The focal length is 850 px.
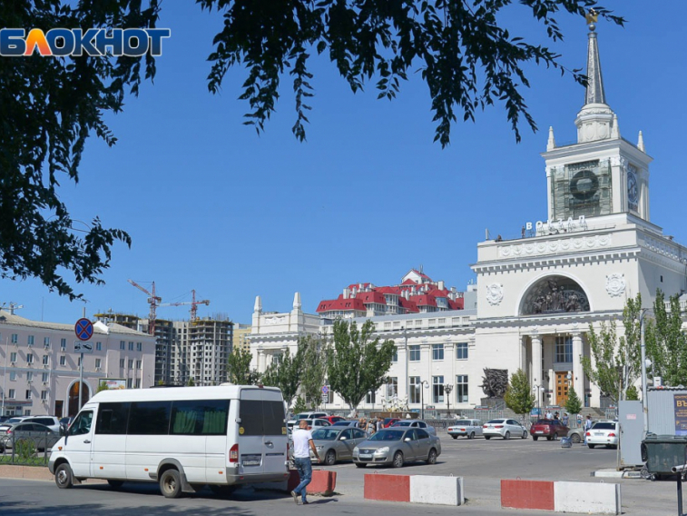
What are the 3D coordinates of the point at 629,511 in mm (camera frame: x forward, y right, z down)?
(16435, 5588, 4940)

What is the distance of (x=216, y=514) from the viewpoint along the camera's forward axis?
609 inches

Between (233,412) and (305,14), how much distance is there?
526 inches

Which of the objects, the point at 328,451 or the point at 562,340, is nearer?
the point at 328,451

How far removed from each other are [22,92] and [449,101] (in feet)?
12.5

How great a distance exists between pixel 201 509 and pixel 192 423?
2.80 metres

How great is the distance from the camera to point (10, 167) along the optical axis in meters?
6.06

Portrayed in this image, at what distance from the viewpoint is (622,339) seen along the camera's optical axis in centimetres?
6158

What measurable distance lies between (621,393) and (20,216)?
5849 centimetres

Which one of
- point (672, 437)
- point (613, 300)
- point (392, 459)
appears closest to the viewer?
point (672, 437)

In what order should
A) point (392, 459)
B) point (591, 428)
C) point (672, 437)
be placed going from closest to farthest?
point (672, 437) < point (392, 459) < point (591, 428)

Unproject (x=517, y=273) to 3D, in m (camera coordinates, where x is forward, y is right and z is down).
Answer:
(78.97, 16.33, 1.49)

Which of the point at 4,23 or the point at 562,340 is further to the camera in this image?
the point at 562,340

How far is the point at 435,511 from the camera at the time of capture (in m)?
16.5

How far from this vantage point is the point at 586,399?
73820mm

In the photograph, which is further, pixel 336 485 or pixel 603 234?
pixel 603 234

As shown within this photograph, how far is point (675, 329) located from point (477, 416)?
19.5 m

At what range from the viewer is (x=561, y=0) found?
6133 mm

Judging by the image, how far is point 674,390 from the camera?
2606 centimetres

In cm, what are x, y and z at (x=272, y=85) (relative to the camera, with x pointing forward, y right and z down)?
(642, -54, -130)

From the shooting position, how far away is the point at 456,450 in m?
41.8

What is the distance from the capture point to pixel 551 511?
645 inches

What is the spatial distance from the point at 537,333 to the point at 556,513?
62.2m
